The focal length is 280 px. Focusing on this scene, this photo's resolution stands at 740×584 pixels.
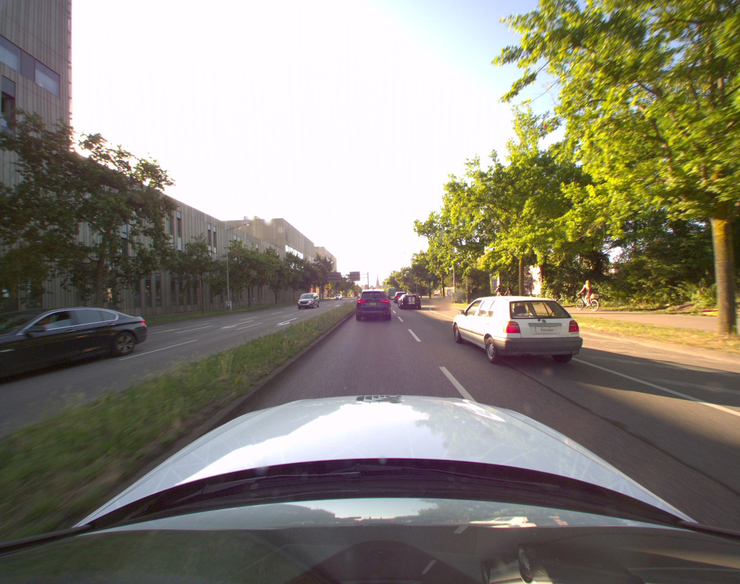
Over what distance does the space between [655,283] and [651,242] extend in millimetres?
2174

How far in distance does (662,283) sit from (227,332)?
22.0m

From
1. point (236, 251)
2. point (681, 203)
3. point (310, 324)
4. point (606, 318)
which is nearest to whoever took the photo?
point (681, 203)

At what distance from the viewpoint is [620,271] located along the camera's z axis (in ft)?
53.4

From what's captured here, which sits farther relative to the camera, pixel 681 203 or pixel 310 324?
pixel 310 324

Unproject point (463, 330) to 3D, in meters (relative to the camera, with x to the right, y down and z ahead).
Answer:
(2.43, 1.09, 7.61)

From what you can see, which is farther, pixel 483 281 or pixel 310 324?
pixel 483 281

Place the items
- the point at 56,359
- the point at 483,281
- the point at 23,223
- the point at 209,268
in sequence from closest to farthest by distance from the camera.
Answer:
the point at 56,359 → the point at 23,223 → the point at 209,268 → the point at 483,281

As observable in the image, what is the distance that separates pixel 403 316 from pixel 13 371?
15.2m

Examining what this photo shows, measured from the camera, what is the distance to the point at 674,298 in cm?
1423

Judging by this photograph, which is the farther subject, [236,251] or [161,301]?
[236,251]

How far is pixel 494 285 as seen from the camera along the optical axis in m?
38.3

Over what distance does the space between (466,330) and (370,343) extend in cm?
285

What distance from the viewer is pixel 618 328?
9555 mm

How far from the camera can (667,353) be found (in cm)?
647

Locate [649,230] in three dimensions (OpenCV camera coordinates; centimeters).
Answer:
(1526, -328, 1540)

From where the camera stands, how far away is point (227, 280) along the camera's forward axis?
105 feet

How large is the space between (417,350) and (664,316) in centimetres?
1215

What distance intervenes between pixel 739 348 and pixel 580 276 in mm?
15592

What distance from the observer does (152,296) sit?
96.8 feet

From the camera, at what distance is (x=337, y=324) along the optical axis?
1253 centimetres

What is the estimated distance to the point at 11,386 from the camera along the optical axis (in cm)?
518

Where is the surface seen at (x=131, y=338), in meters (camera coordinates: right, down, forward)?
(-7.11, 1.38, 8.07)
